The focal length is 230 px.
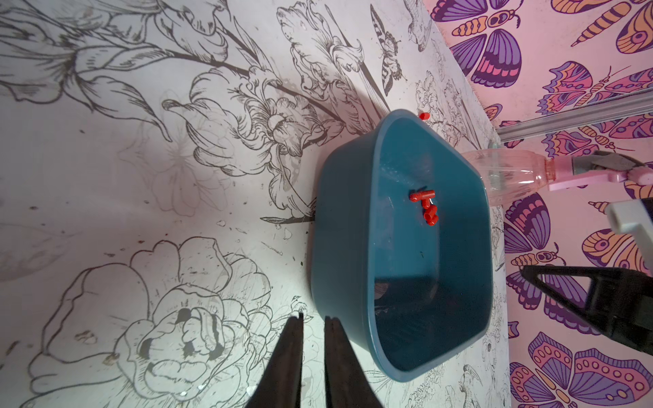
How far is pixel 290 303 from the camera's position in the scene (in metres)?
0.17

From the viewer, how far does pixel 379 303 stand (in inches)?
8.94

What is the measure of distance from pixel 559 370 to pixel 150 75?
86.8cm

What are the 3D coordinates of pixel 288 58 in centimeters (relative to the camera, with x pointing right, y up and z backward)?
(-2.1, 10.6, -18.2)

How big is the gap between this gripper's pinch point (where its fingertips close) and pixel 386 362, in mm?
58

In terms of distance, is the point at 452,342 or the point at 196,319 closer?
the point at 196,319

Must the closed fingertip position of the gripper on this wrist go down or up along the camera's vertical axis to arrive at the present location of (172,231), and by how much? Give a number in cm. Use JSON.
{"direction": "up", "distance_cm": 3.5}

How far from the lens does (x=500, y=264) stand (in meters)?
0.58

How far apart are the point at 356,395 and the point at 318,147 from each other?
163 millimetres

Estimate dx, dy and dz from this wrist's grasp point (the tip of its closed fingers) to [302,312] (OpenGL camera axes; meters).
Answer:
(-0.010, -0.028, -0.076)

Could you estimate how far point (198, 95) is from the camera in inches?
5.35

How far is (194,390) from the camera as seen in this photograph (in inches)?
4.84

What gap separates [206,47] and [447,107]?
404mm

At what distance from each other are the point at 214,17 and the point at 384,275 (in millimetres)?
244

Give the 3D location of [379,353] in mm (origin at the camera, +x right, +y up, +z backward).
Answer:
(34, -76, -121)

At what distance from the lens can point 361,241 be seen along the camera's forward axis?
0.13 m

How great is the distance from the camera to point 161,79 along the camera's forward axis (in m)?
0.12

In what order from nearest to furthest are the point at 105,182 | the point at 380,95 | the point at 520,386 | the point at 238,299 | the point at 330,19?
the point at 105,182 → the point at 238,299 → the point at 330,19 → the point at 380,95 → the point at 520,386

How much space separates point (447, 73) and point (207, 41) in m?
0.43

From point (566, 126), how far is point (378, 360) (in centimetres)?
83.0

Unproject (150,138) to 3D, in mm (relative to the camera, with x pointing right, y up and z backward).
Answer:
(-85, 30, -119)

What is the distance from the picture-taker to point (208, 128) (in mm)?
138

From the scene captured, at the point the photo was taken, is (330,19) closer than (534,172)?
Yes

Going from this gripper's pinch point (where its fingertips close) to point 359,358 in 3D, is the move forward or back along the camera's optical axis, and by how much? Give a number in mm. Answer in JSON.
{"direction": "back", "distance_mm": 24}

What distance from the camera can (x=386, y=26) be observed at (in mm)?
287

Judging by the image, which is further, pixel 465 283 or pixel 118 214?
pixel 465 283

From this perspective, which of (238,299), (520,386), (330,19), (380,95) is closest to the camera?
(238,299)
